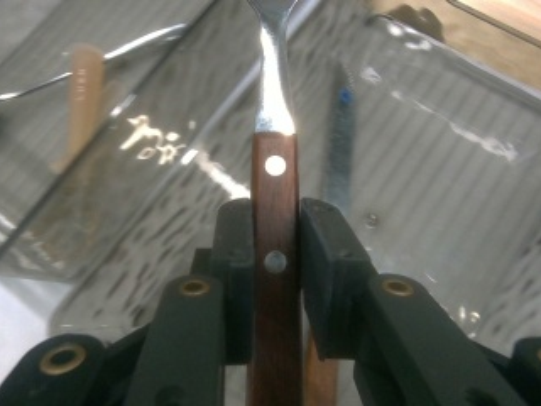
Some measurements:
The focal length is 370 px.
How far away does the fork at pixel (274, 166) sit from the point where this was shot?
1: 8.8 centimeters
2: 26.1 centimeters
3: 15.2 centimeters
Answer:
1
I'm trying to figure out if pixel (119, 271) or pixel (102, 49) is closer to the camera. Which?
1: pixel (102, 49)
2: pixel (119, 271)
Answer:
2
What is the true 3D distance from the fork at pixel (274, 166) to pixel (234, 36)?
1: 9.1 centimeters
2: 4.1 centimeters
3: 13.6 centimeters
4: 6.1 centimeters
Answer:
3
how far apart pixel (119, 271) and pixel (215, 161)
1: 8.5 centimeters
2: 4.2 centimeters
3: 2.1 centimeters
Answer:
1
Depth reading at pixel (450, 198)?
1: 11.5 centimeters
2: 21.9 centimeters
Answer:
2
Estimate depth: pixel (38, 188).
1: 31.8 centimeters
2: 46.9 centimeters
3: 21.5 centimeters
Answer:
3
